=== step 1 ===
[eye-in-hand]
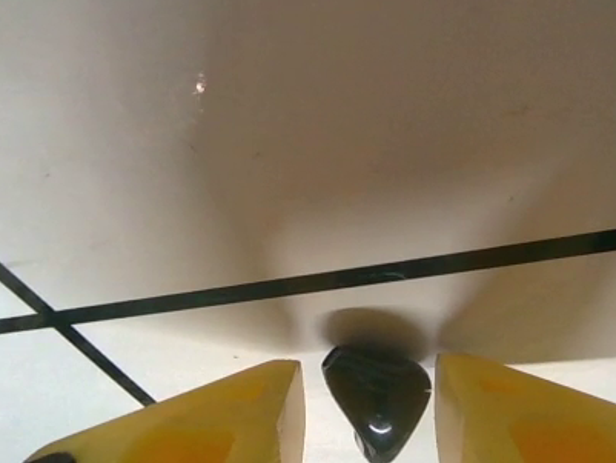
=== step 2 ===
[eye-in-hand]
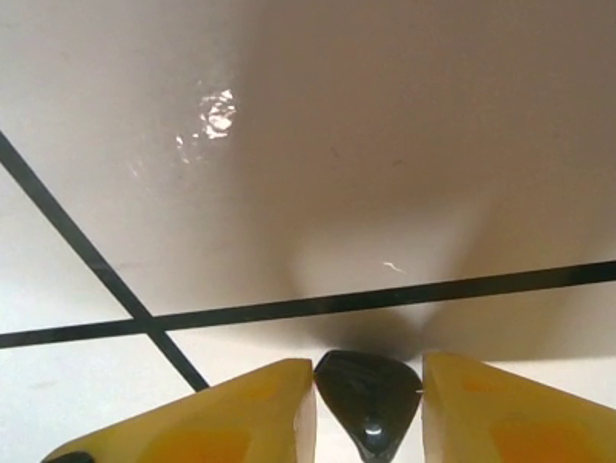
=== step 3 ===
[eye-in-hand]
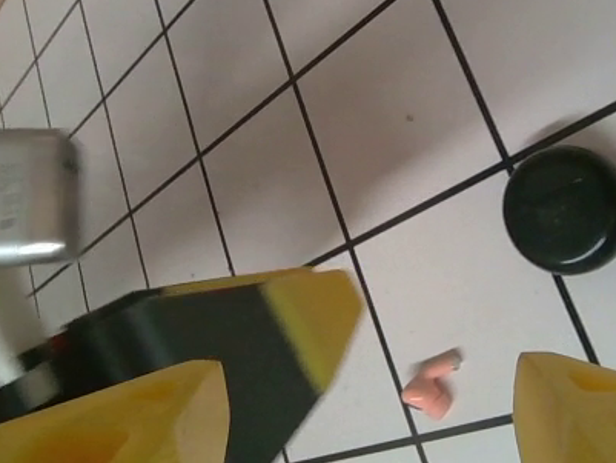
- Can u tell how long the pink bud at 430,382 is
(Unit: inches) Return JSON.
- {"estimate_in": 1.2}
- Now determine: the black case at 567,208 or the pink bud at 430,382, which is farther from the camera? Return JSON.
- {"estimate": "pink bud"}
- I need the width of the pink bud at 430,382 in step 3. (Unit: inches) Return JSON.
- {"estimate_in": 0.8}
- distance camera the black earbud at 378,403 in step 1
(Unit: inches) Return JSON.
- {"estimate_in": 3.5}
